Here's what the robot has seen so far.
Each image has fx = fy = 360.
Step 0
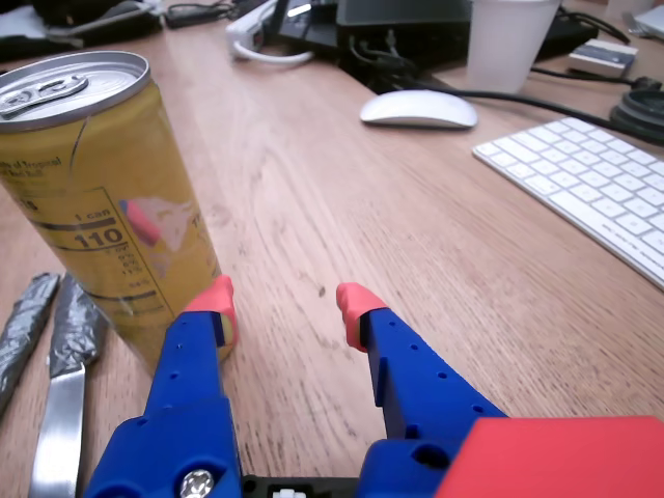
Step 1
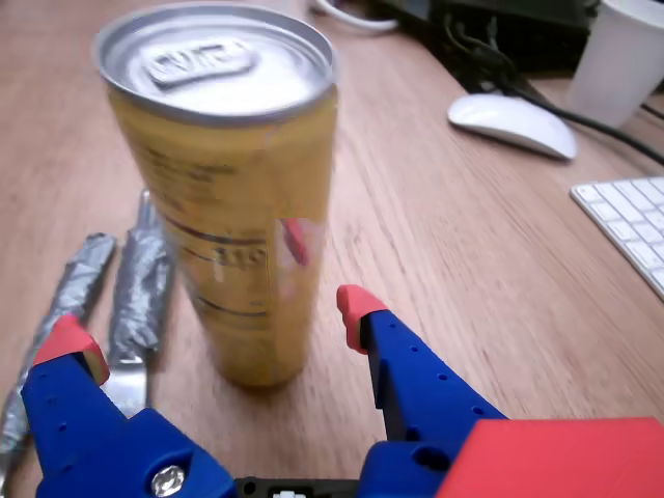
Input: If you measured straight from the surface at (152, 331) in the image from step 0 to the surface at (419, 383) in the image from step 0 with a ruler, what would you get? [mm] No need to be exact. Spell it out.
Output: one hundred thirty-two millimetres
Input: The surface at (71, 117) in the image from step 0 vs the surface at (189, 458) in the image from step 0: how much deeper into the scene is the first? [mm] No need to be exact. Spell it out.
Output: forty-two millimetres
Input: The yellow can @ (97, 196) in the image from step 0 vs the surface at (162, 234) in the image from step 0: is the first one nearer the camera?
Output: yep
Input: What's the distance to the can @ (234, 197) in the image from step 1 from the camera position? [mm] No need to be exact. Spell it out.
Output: ninety-nine millimetres
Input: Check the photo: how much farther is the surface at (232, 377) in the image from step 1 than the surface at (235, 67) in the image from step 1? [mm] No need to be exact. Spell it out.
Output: ninety-seven millimetres
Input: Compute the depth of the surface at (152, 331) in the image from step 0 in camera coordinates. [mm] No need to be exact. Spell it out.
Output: one hundred seventy-three millimetres
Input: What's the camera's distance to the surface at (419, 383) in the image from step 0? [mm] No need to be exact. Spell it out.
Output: eighty-eight millimetres
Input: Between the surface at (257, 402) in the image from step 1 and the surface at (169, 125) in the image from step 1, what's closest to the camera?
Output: the surface at (169, 125) in the image from step 1
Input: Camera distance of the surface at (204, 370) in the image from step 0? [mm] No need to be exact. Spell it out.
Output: ninety-two millimetres
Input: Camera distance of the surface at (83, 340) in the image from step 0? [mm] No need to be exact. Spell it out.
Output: two hundred eighteen millimetres
